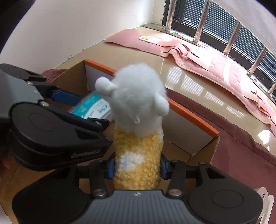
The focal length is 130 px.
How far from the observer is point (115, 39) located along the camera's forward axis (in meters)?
0.361

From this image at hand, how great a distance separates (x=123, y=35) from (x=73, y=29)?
188mm

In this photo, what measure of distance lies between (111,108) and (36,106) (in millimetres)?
60

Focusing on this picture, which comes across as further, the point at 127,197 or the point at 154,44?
the point at 154,44

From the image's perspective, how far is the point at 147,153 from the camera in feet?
0.361

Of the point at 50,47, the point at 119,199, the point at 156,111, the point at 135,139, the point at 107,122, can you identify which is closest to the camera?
the point at 119,199

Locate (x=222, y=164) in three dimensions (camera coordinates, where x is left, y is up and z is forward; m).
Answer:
(-0.144, -0.067, 0.176)

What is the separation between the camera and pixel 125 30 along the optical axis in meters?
0.394

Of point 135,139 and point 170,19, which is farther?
point 170,19

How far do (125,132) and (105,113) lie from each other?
0.077 metres

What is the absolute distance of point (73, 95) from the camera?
16.5 cm

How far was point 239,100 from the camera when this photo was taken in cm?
26.8

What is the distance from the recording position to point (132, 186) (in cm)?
9.5

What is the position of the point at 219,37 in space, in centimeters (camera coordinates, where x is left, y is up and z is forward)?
(-37.1, 39.6, 39.0)

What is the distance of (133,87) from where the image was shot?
85 millimetres

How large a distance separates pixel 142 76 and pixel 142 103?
0.76 inches

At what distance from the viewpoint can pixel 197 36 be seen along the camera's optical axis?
15.07 inches

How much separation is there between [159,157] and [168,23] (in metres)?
0.552

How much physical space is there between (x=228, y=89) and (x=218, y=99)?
2.07 inches

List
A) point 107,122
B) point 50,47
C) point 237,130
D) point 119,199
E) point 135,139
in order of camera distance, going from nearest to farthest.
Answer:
1. point 119,199
2. point 135,139
3. point 107,122
4. point 237,130
5. point 50,47

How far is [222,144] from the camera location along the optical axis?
193 millimetres

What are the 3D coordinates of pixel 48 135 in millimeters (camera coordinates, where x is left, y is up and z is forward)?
(48, -6, 56)
